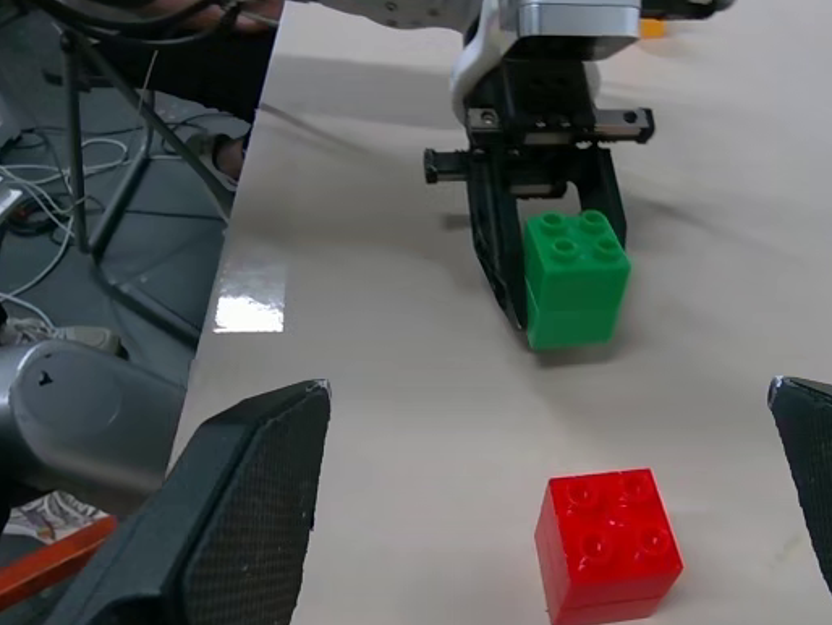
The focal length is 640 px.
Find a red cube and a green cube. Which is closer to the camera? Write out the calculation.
Red cube: at (604, 539), depth: about 16.8 cm
Green cube: at (575, 261), depth: about 21.9 cm
Comparison: 16.8 < 21.9
Closer to the camera: red cube
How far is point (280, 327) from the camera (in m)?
0.255
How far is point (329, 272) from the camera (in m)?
0.277
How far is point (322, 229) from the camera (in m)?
0.296
